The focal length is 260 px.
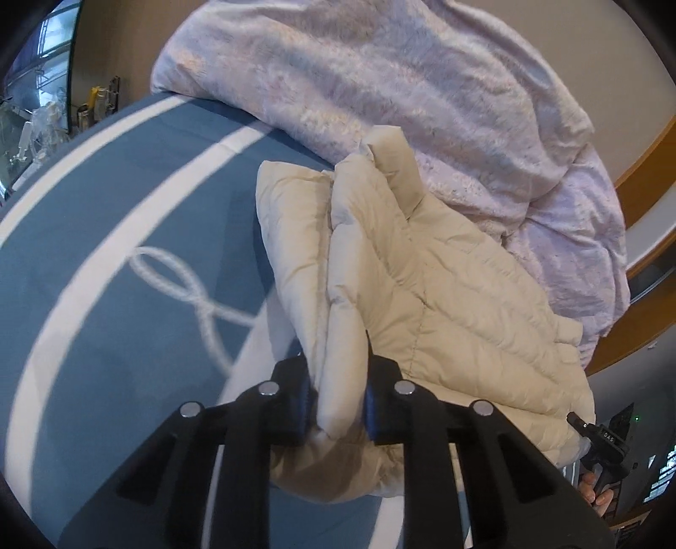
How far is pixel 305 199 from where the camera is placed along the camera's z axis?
153 mm

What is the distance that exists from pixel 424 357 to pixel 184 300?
16.8 centimetres

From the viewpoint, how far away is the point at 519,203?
1.103 ft

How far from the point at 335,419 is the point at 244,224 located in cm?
17.0

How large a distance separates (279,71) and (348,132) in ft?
0.38

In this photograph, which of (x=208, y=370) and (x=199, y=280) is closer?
(x=208, y=370)

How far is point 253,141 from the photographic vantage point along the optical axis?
26.4cm

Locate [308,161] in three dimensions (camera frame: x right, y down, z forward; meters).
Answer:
(-0.034, -0.137, 0.293)

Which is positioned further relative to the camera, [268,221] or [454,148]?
[454,148]

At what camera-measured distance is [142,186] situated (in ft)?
0.55

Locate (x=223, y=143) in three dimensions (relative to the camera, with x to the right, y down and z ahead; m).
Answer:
(-0.123, -0.142, 0.238)

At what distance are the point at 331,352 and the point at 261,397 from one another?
3.2 cm

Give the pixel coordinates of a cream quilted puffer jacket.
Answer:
(444, 304)

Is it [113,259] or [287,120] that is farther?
[287,120]

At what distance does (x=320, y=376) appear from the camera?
0.09m

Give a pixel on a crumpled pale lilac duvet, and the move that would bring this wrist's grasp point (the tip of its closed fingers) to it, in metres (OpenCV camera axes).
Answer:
[402,93], offset (0.078, -0.252, 0.121)

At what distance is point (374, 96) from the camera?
0.25 meters

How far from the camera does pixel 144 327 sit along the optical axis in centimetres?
12.7

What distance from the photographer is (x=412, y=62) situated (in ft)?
0.75
